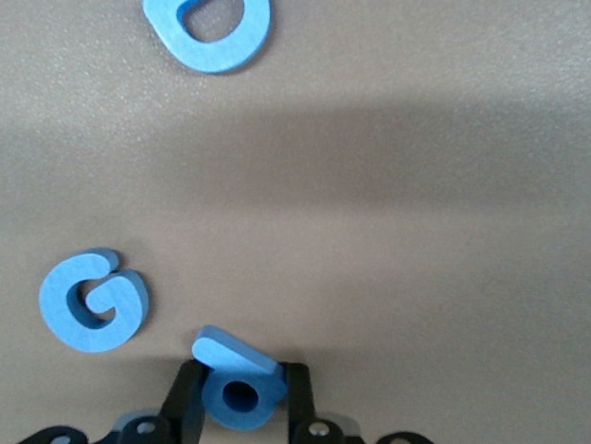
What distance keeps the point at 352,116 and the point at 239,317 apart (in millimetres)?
76

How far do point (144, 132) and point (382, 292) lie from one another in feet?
0.309

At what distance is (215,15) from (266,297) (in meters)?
0.091

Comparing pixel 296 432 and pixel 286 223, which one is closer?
pixel 296 432

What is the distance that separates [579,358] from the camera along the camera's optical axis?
165 millimetres

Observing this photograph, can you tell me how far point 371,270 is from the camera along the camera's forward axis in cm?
15.9

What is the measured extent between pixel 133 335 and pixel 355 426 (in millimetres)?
86

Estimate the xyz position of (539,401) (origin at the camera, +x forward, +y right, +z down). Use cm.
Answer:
(16.8, 8.5, 6.3)

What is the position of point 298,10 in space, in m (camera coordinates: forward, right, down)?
(0.142, 0.001, -0.063)

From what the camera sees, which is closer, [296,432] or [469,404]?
[296,432]

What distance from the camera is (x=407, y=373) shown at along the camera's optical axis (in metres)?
0.166

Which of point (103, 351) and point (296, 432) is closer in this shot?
point (296, 432)

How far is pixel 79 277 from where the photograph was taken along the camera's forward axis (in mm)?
147

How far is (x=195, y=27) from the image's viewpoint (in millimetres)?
142

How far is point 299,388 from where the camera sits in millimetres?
141

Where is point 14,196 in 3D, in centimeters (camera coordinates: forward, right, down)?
(15.3, -9.4, -0.9)

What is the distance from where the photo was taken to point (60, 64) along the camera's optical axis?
145 mm

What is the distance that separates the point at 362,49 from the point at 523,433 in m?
0.144

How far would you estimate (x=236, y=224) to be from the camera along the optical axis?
15.5 centimetres

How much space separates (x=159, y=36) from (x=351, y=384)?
0.130m

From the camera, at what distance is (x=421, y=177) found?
0.153 m
